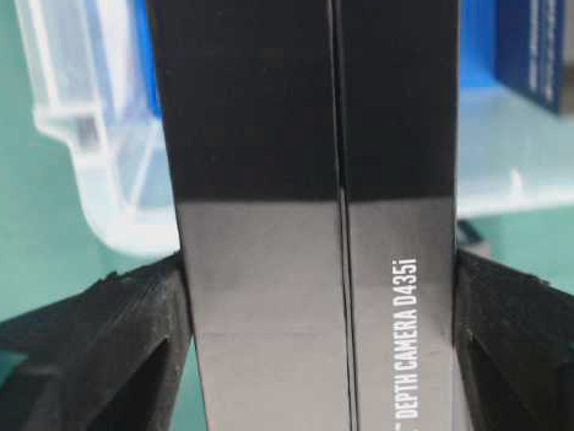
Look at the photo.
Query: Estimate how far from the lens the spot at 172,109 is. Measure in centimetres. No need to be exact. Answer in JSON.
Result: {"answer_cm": 14}
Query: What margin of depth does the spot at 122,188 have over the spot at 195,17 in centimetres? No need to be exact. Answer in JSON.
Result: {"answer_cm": 17}
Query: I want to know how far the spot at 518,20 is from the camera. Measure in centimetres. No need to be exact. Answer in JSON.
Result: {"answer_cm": 41}
